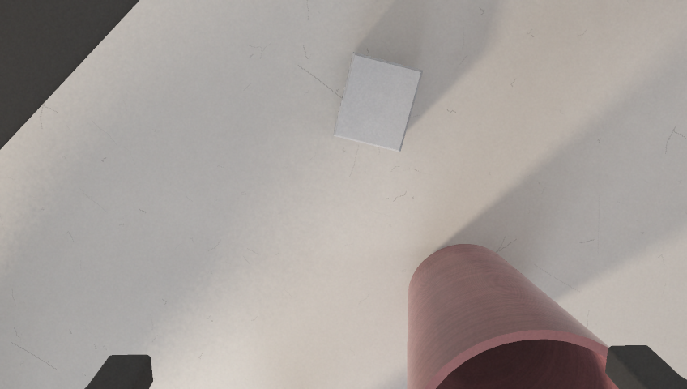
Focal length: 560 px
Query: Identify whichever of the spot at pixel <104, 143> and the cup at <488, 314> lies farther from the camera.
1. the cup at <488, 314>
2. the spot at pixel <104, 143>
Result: 2. the spot at pixel <104, 143>
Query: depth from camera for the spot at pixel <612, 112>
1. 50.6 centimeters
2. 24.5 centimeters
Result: 2. 24.5 centimeters
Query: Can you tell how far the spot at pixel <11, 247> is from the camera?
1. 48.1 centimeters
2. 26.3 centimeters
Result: 2. 26.3 centimeters
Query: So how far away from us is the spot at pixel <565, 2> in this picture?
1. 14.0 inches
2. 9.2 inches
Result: 2. 9.2 inches
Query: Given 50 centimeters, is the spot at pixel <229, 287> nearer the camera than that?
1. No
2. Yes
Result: 2. Yes
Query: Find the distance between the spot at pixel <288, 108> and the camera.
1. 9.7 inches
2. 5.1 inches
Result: 1. 9.7 inches
